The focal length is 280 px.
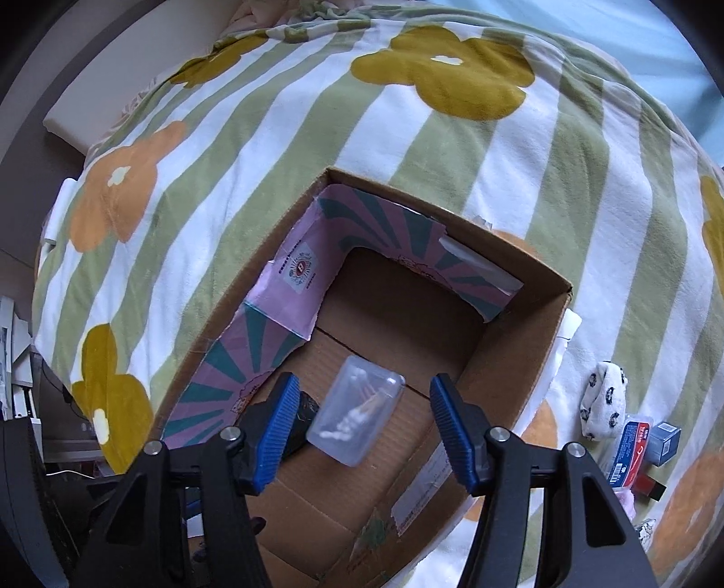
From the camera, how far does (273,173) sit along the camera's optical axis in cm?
26.5

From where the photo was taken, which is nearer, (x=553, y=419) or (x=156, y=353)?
(x=553, y=419)

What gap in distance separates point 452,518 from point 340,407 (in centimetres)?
8.2

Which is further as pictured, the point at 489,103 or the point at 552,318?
the point at 489,103

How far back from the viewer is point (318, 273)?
206 mm

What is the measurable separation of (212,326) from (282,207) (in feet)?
0.518

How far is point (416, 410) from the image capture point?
202 mm

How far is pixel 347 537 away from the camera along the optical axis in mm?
176

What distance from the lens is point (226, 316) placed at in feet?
0.480

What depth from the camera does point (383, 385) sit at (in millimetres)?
134

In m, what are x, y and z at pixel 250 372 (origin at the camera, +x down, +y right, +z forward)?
(0.049, -0.085, 0.193)

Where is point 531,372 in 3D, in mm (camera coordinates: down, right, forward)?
(31, 82, 112)

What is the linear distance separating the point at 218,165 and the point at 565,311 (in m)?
0.378

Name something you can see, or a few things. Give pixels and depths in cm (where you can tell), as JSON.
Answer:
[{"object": "white printed pouch", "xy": [604, 403]}, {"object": "small blue box", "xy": [665, 443]}, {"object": "green-and-white striped blanket", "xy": [407, 136], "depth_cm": 23.5}, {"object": "open cardboard box", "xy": [453, 222], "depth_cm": 13.7}]

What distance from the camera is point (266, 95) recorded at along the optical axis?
0.284 metres

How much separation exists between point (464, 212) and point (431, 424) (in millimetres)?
180

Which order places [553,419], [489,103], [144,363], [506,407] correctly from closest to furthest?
[506,407] < [553,419] < [489,103] < [144,363]

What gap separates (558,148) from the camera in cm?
19.6
